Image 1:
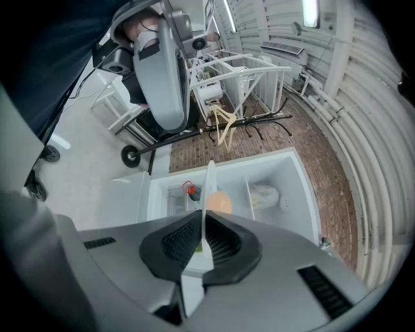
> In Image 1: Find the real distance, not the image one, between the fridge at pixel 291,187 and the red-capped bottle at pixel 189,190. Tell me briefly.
Best guess: 54.4 cm.
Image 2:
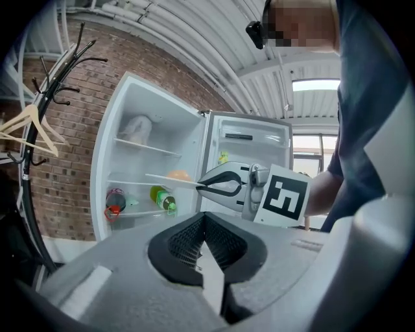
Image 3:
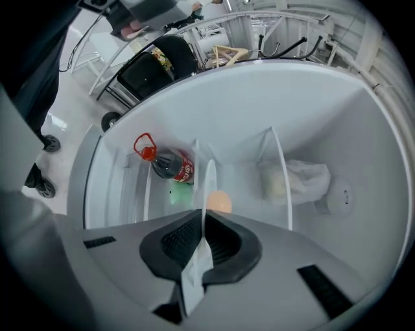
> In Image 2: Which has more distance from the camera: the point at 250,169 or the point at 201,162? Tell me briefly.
the point at 201,162
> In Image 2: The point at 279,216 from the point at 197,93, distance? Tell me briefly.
161.9 cm or so.
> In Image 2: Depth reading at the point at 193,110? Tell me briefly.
50.9 cm, roughly.
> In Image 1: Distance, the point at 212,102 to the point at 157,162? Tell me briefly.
Somewhere around 115.1 cm.
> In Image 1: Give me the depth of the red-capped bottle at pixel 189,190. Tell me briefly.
54.5 cm from the camera.
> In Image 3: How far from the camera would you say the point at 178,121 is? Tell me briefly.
20.7 cm, roughly.
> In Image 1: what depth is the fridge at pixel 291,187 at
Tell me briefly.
Roughly 39.6 cm from the viewpoint.
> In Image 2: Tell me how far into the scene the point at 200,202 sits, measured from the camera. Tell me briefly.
The camera is 48.3 cm from the point at 200,202.
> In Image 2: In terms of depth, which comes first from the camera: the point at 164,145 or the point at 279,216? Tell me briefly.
The point at 279,216, by the look of it.
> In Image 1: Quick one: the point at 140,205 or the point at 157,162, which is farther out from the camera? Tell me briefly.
Looks like the point at 157,162.
